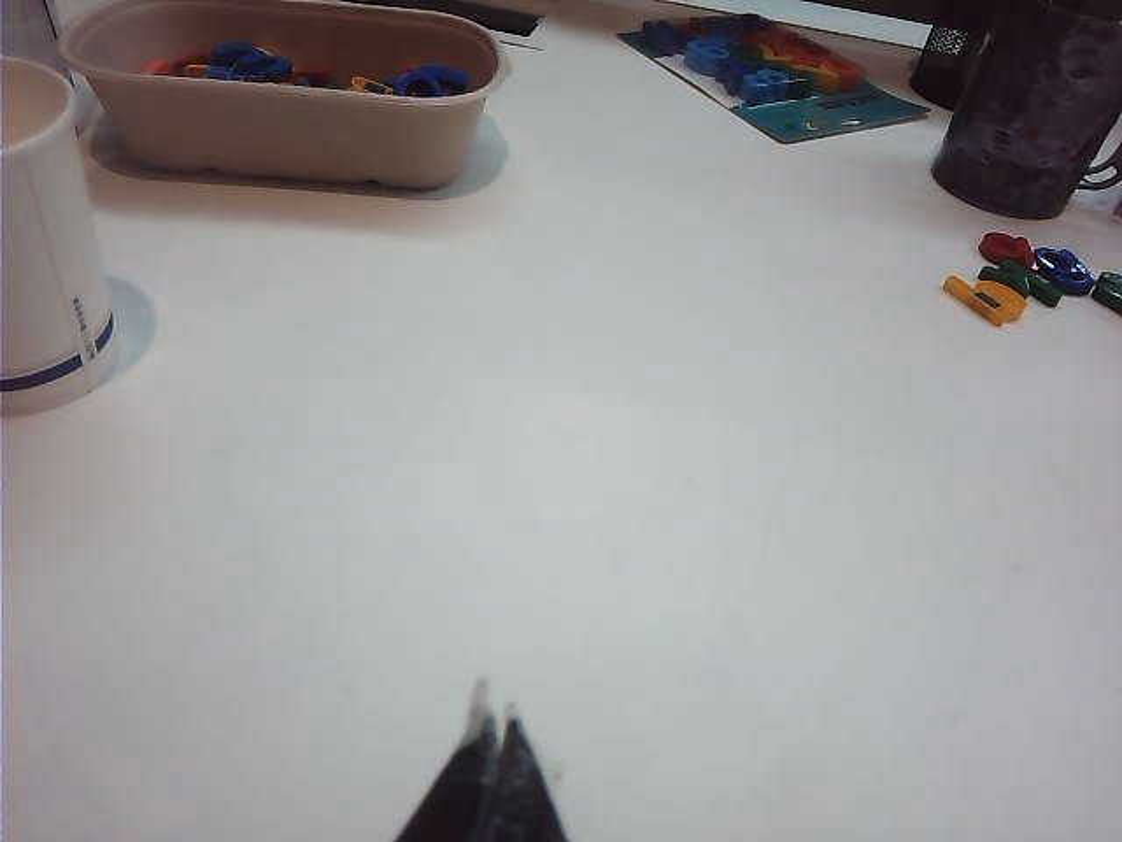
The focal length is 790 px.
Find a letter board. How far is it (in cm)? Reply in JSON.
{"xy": [781, 60], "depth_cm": 51.9}
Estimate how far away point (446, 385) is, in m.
0.275
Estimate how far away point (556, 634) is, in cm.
20.9
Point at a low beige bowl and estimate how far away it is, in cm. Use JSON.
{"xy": [283, 106], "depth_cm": 32.6}
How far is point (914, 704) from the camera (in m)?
0.207
